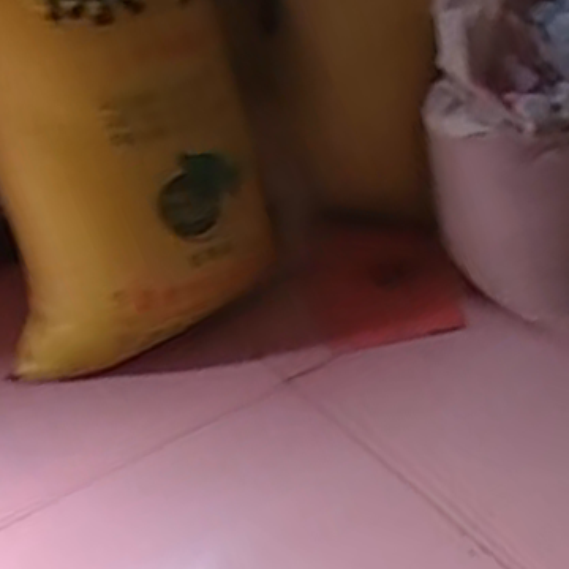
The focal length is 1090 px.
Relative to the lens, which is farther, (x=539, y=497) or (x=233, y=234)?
(x=233, y=234)

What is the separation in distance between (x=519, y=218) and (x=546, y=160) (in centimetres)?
9.8

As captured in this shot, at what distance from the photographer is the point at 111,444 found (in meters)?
1.57

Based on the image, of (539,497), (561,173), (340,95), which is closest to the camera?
(539,497)

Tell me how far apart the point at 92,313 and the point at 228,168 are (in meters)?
0.29

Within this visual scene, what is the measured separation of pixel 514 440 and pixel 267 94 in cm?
63.4

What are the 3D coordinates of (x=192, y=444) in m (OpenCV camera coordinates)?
(-0.128, 0.225, 1.555)

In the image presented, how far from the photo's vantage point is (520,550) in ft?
4.52

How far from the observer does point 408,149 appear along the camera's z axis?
1946 mm

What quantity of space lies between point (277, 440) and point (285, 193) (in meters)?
0.43

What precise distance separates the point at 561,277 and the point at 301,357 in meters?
0.42

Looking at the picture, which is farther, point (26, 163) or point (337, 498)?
point (26, 163)

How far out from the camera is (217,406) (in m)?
1.61

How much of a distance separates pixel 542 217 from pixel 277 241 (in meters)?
0.43

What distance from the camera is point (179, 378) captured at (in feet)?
5.51

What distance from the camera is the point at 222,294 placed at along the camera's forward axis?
1.70 meters

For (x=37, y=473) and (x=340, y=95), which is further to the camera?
(x=340, y=95)

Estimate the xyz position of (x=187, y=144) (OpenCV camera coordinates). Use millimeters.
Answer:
(-133, -194, 1542)

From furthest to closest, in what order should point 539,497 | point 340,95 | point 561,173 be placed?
point 340,95
point 561,173
point 539,497

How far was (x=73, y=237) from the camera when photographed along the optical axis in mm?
1684

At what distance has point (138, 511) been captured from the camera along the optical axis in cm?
146.4

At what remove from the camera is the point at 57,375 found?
1684 millimetres

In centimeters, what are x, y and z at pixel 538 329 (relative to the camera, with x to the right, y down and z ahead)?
(39.6, 7.1, 168.0)
